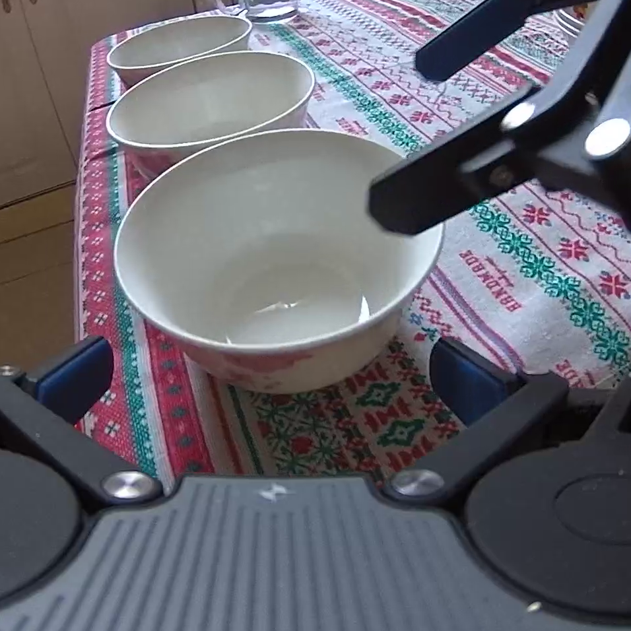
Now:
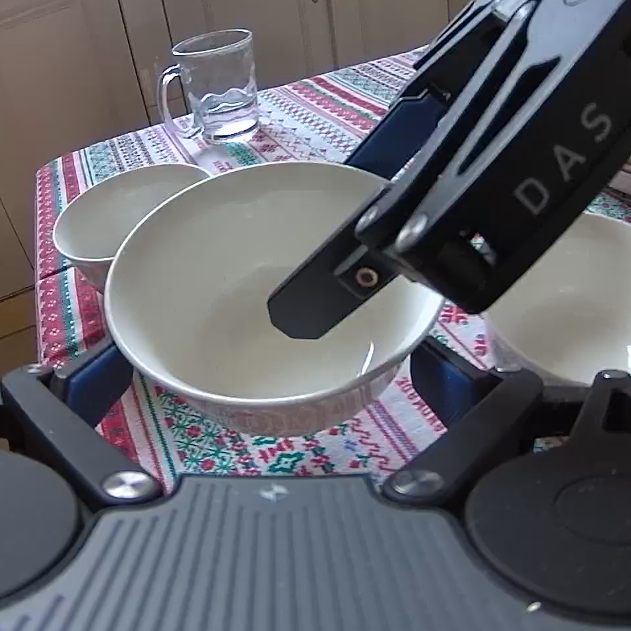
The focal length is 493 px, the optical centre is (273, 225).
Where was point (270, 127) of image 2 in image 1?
[307, 14]
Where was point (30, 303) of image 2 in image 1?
[71, 197]
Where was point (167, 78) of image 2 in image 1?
out of view
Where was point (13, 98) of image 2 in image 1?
[70, 0]
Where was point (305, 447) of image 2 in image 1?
hidden
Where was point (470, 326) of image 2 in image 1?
hidden
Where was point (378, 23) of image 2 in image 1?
out of view
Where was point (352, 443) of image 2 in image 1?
hidden
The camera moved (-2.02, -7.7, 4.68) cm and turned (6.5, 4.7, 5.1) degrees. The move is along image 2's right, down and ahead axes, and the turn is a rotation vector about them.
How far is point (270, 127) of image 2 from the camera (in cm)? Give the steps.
In image 1: (307, 14)
Lens distortion: too large to triangulate
Depth ≈ 49.6 cm
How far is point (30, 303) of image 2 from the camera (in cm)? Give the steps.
In image 1: (71, 197)
Lens distortion: too large to triangulate
Depth ≈ 109.5 cm
